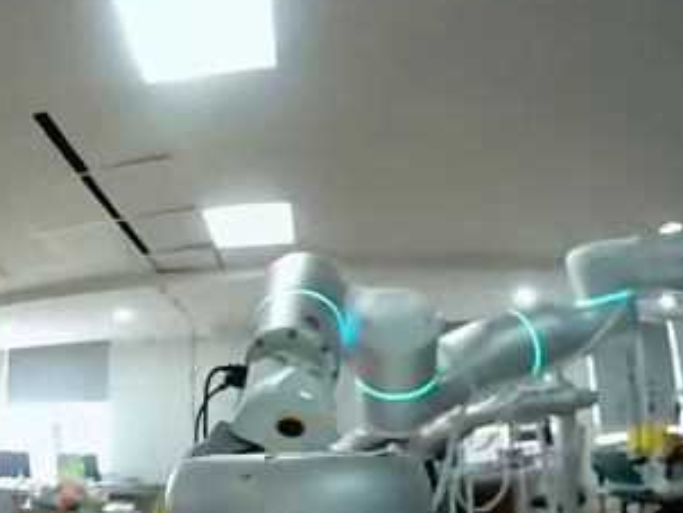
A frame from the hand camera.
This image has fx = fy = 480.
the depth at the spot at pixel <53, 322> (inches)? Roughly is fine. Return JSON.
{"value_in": 168}
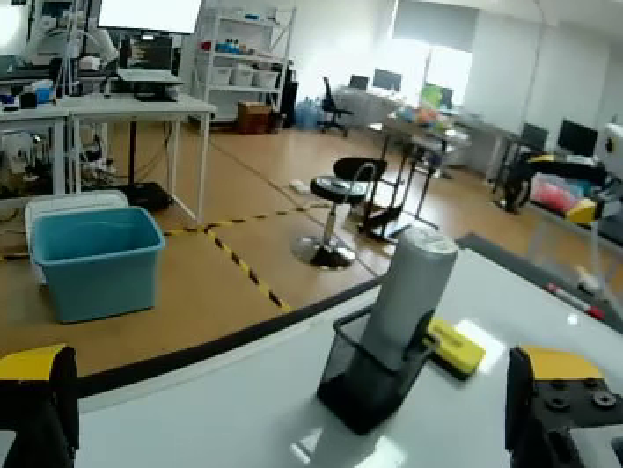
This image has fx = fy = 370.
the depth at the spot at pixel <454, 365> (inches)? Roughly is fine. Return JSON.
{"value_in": 16}
